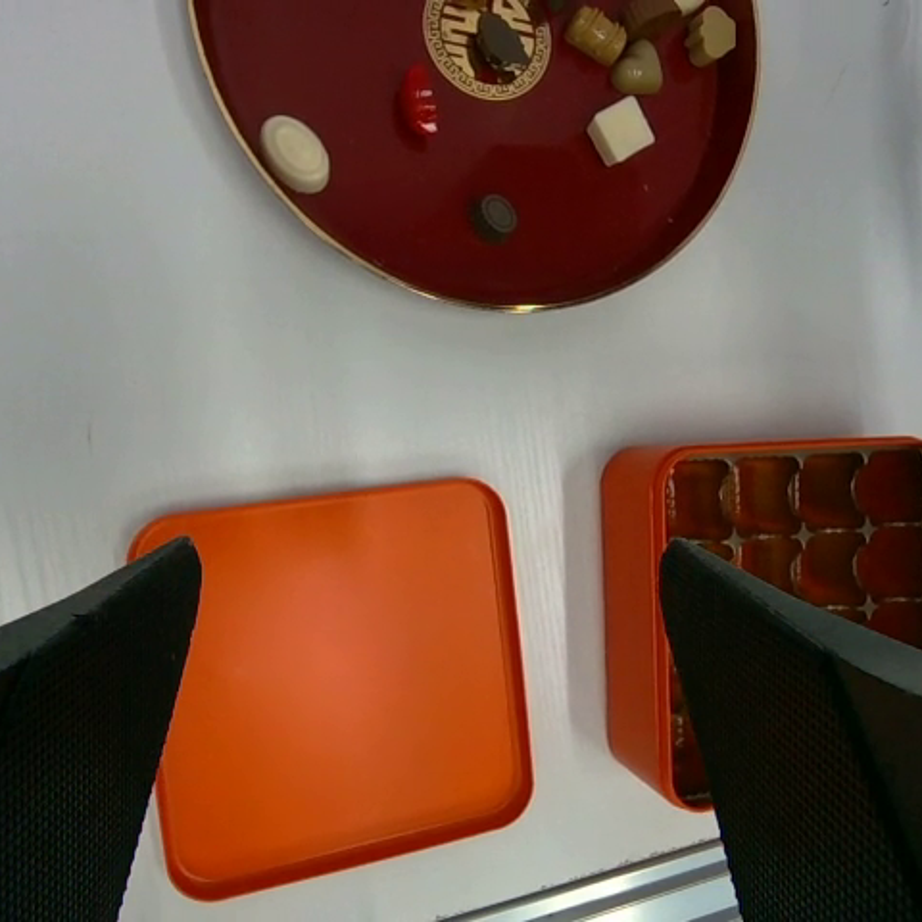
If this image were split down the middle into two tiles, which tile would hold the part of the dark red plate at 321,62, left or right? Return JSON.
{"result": "left"}
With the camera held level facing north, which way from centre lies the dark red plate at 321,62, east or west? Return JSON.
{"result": "west"}
